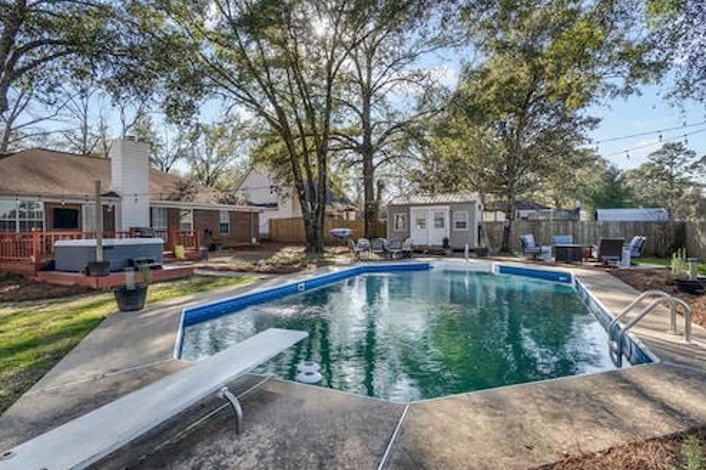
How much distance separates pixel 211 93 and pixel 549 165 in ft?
50.5

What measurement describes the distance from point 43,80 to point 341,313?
9068mm

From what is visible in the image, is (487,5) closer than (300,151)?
Yes

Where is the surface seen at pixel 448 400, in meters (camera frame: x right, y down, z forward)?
(0.82, 1.43, 3.63)

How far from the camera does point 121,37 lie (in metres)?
9.13

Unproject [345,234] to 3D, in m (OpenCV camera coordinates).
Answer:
(-0.42, -0.04, 20.20)

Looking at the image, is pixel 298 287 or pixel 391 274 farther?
pixel 391 274

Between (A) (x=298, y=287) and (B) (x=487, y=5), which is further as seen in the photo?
(A) (x=298, y=287)

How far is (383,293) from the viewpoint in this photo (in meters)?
10.9

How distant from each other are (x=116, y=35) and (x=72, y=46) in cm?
99

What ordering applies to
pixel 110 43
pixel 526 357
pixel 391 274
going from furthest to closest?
pixel 391 274 → pixel 110 43 → pixel 526 357

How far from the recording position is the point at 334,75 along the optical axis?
17.1 m

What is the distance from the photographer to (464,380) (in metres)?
5.12

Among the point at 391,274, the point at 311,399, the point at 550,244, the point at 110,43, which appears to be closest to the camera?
the point at 311,399

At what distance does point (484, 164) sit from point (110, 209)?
17163mm

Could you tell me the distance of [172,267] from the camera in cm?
1232

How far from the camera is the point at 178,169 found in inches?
1312

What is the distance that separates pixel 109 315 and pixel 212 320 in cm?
176

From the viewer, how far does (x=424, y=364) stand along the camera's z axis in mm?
5642

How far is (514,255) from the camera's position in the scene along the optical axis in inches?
712

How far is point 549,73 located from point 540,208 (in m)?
33.0

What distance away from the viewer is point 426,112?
19101 mm

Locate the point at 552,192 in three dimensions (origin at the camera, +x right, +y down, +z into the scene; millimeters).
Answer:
(13693, -2950, 29572)
